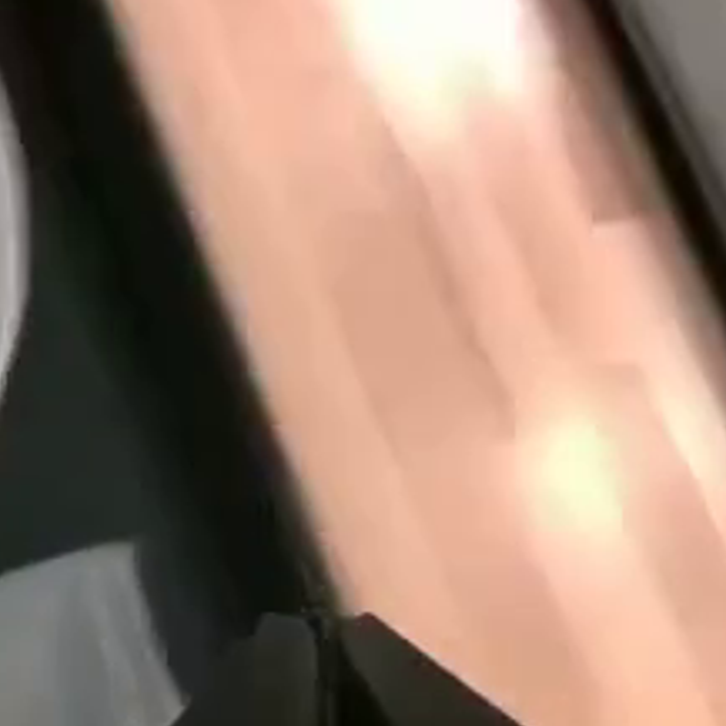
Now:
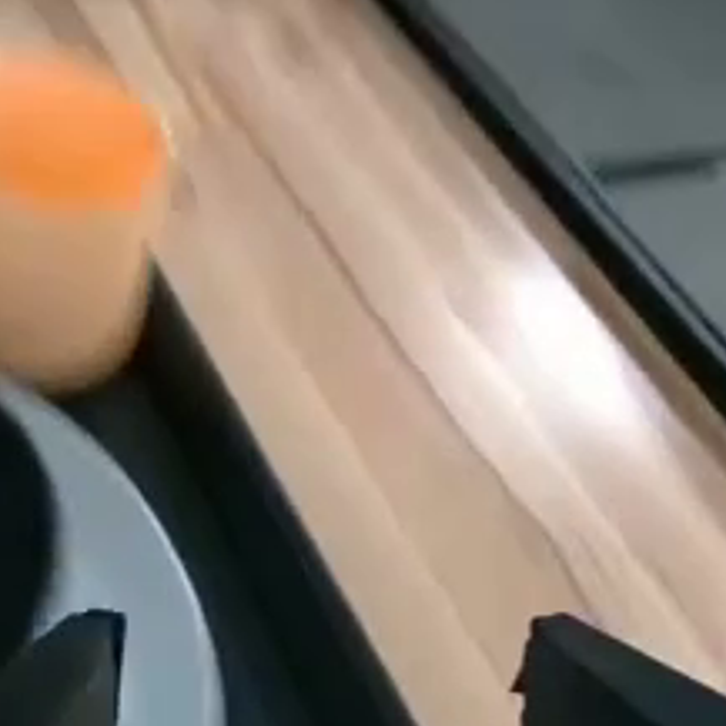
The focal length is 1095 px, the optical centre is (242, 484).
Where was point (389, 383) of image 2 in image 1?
out of view
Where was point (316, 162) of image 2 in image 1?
out of view
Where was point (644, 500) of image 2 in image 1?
[511, 144]
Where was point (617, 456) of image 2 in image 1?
[494, 90]
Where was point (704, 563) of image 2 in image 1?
[557, 223]
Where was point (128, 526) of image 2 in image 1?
out of view
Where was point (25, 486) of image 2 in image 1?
out of view
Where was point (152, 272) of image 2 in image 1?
out of view
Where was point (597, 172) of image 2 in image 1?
out of view
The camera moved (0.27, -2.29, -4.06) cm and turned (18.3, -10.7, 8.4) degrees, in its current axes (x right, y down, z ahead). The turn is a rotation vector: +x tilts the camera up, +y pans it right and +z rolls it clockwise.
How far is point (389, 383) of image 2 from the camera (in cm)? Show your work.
In image 1: out of view, so can't triangulate
Estimated depth: about 46.0 cm
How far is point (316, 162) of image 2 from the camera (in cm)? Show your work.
In image 1: out of view, so can't triangulate
Estimated depth: about 54.3 cm
